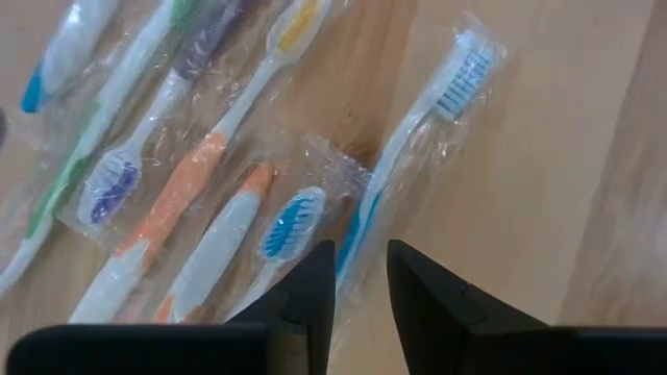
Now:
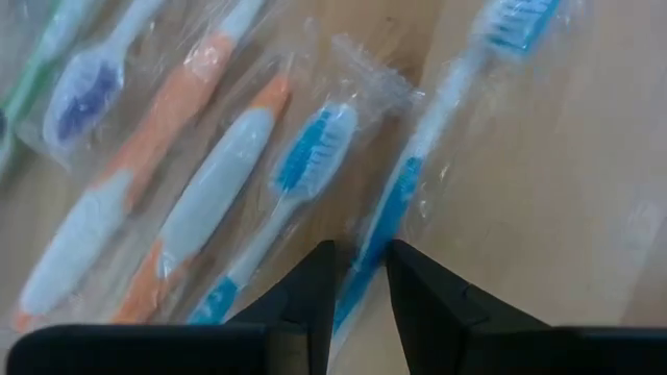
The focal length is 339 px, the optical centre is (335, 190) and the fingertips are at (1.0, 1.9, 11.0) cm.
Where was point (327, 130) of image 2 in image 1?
[301, 211]
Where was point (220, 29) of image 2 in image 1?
[215, 132]
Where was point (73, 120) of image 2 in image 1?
[103, 207]
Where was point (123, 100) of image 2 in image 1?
[141, 189]
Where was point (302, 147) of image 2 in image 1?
[282, 223]
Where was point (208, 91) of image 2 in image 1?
[207, 178]
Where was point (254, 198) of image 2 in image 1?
[246, 261]
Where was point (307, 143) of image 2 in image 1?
[286, 220]
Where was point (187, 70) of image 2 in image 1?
[190, 164]
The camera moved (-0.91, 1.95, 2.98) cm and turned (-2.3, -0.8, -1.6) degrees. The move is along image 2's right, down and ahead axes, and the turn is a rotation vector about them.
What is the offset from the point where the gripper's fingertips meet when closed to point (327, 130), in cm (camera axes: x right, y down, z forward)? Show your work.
Same point in image 1: (301, 211)
Lens distortion: small
With the camera's turn undone = (301, 211) rotated by (2.3, 0.8, 1.6) degrees = (305, 196)
Disparity in y = 196 - 130 = 66 px
Pixels from centre = 196 - 190 = 6 px
Depth = (focal length * move down - pixels from centre * move ahead) / disparity = (339 * 1.95 - 6 * 2.98) / 66 = (661.05 - 17.88) / 66 = 643.17 / 66 = 9.7 cm
Right of the camera = (x - centre x) * depth / focal length = (327 - 335) * 9.7 / 339 = -0.2 cm
Down from the camera = (y - centre y) * depth / focal length = (130 - 190) * 9.7 / 339 = -1.7 cm
Offset = (right, down, depth) - fingertips = (-0.2, -1.7, 9.7) - (1.0, 1.9, 11.0) = (-1.2, -3.6, -1.3) cm
Would the fingertips close on that exact spot? no
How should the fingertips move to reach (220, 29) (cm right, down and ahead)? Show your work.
Same point in image 1: (215, 132)
Lens distortion: small
With the camera's turn undone = (215, 132) rotated by (2.3, 0.8, 1.6) degrees = (221, 115)
Disparity in y = 115 - 29 = 86 px
Pixels from centre = 115 - 190 = -75 px
Depth = (focal length * move down - pixels from centre * move ahead) / disparity = (339 * 1.95 - (-75) * 2.98) / 86 = (661.05 - (-223.5)) / 86 = 884.55 / 86 = 10.3 cm
Right of the camera = (x - centre x) * depth / focal length = (220 - 335) * 10.3 / 339 = -3.5 cm
Down from the camera = (y - centre y) * depth / focal length = (29 - 190) * 10.3 / 339 = -4.9 cm
Offset = (right, down, depth) - fingertips = (-3.5, -4.9, 10.3) - (1.0, 1.9, 11.0) = (-4.5, -6.8, -0.7) cm
Would the fingertips close on that exact spot? no
